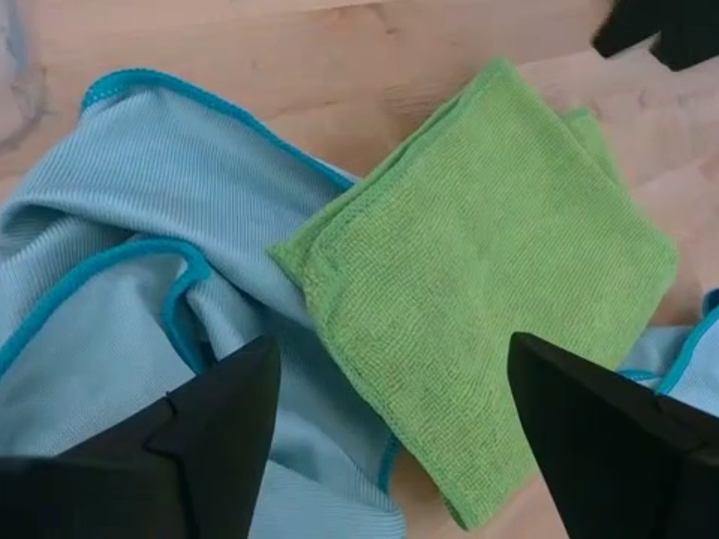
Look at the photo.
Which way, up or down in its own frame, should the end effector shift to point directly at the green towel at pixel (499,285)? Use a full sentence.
In the gripper frame, pointing straight at the green towel at pixel (499,285) requires the gripper to move down.
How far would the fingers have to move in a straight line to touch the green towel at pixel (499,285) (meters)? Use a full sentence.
Distance from the claw tips to the green towel at pixel (499,285) is estimated at 0.122 m.
